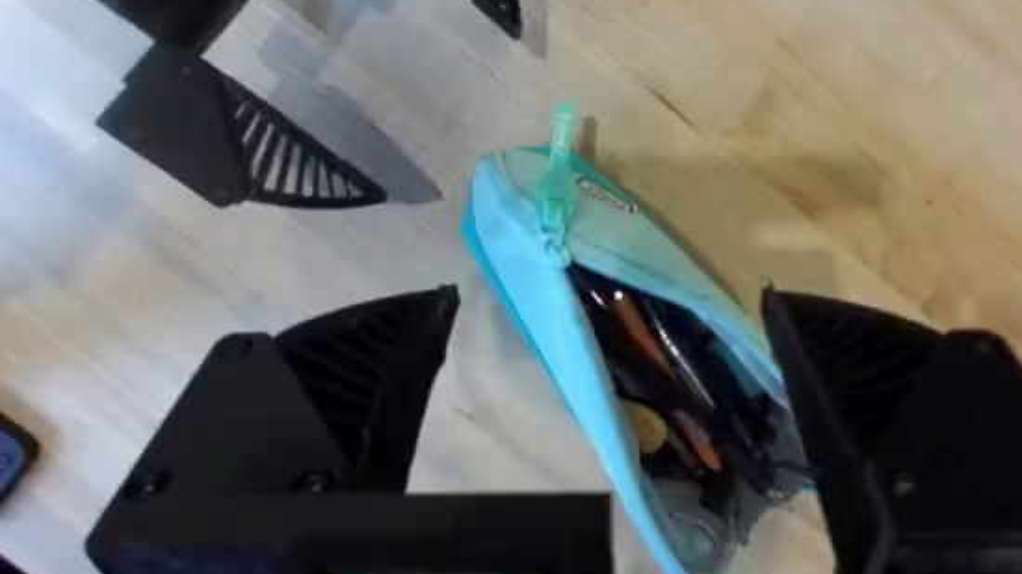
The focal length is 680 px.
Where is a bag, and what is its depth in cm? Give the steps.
Location: (645, 342)
Endpoints: (528, 147), (753, 521)
Apparent size = √((753 − 528)² + (521 − 147)²) = 436 px
Physical size ≈ 22.2 cm
Depth = focal length × physical size ÷ apparent size = 680 × 22.2 ÷ 436 = 34.6 cm
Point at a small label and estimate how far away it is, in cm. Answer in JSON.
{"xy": [621, 207], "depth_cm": 33.7}
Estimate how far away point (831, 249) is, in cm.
38.4
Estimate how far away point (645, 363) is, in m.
0.346
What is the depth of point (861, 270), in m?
0.385
